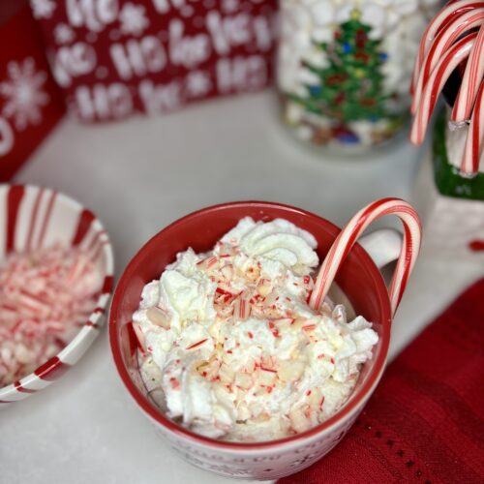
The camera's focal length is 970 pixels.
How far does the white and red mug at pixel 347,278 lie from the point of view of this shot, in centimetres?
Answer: approx. 38.5 centimeters
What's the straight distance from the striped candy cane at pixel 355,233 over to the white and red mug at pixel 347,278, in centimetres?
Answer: approx. 2.8 centimeters
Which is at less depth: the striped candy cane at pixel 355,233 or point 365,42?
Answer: the striped candy cane at pixel 355,233
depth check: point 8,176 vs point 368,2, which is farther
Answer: point 8,176
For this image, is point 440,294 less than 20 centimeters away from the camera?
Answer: no
